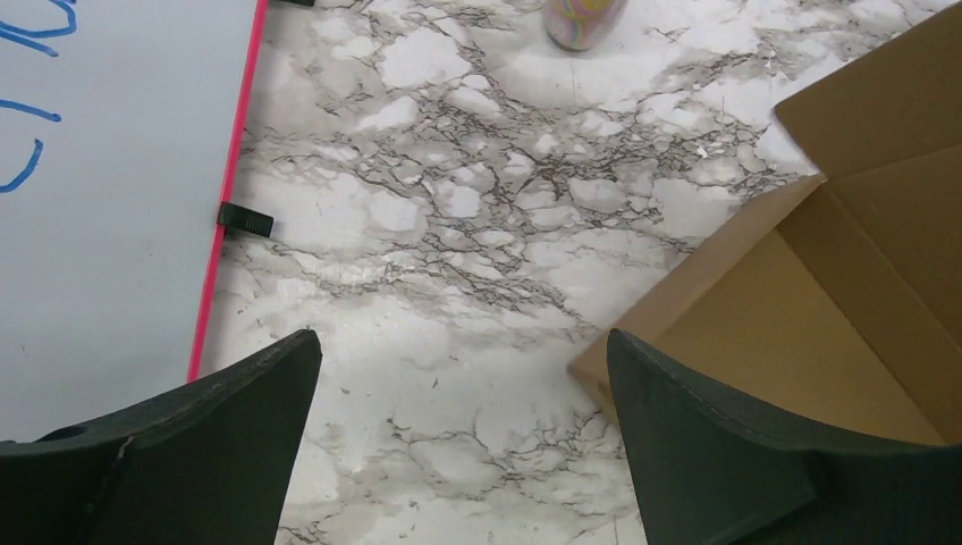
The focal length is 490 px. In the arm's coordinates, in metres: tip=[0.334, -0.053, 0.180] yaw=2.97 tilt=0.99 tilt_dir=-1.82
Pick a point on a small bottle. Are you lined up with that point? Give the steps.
Small bottle: pixel (572, 33)
Where the gripper would land if it went straight down: (442, 337)
Offset right in the image ≈ 0.080 m
Offset up in the image ≈ 0.192 m
Image right, in the arm's axes = (cos(yaw), sin(yaw)) = (cos(2.97), sin(2.97)) = (-0.985, 0.171)
Image up, in the arm's axes = (-sin(yaw), cos(yaw)) = (-0.171, -0.985)
Move = offset right * image right + offset up * image up = 0.080 * (-0.985, 0.171) + 0.192 * (-0.171, -0.985) = (-0.112, -0.175) m
New position = tip + move = (0.334, -0.053) + (-0.112, -0.175) = (0.222, -0.228) m
Distance to move = sqrt((-0.112)^2 + (-0.175)^2) = 0.208 m
Lined up (within 0.02 m)? 0.208 >= 0.02, so no
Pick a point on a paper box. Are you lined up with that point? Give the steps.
Paper box: pixel (807, 311)
Where the gripper would land if it went straight down: (442, 337)
Offset right in the image ≈ 0.254 m
Offset up in the image ≈ 0.017 m
Image right, in the arm's axes = (cos(yaw), sin(yaw)) = (cos(2.97), sin(2.97)) = (-0.985, 0.171)
Image up, in the arm's axes = (-sin(yaw), cos(yaw)) = (-0.171, -0.985)
Move = offset right * image right + offset up * image up = 0.254 * (-0.985, 0.171) + 0.017 * (-0.171, -0.985) = (-0.253, 0.027) m
New position = tip + move = (0.334, -0.053) + (-0.253, 0.027) = (0.081, -0.026) m
Distance to move = sqrt((-0.253)^2 + 0.027^2) = 0.254 m
Lined up (within 0.02 m)? 0.254 >= 0.02, so no
